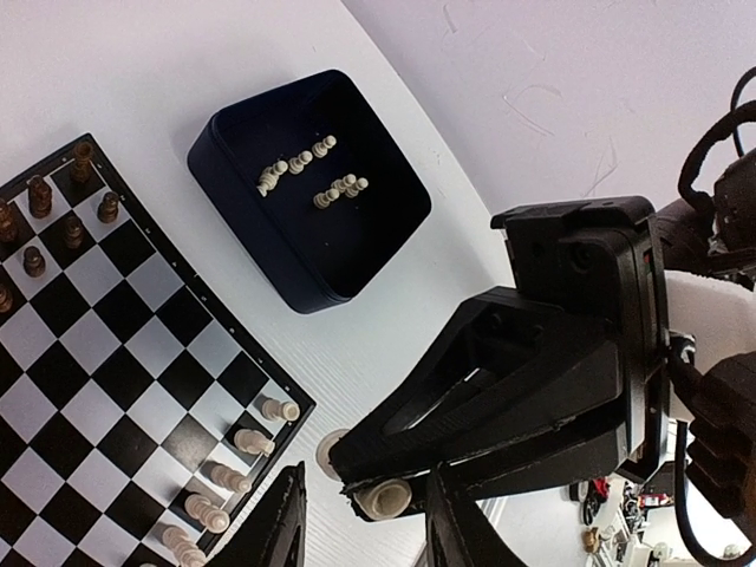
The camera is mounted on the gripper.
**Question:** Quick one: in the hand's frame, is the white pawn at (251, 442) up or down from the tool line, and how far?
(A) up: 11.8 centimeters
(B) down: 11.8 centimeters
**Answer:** B

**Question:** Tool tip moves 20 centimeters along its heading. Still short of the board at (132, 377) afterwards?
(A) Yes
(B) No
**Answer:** B

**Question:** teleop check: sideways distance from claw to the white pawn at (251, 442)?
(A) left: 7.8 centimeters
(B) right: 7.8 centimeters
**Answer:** A

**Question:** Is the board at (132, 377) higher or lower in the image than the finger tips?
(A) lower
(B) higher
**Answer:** B

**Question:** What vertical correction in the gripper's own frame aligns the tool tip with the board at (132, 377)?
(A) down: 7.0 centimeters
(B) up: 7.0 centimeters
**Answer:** A

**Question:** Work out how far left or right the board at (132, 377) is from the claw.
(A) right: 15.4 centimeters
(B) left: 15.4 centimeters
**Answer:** B

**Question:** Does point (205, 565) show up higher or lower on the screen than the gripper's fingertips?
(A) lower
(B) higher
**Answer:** A

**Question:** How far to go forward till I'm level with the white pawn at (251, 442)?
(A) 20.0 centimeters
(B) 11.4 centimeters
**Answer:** B

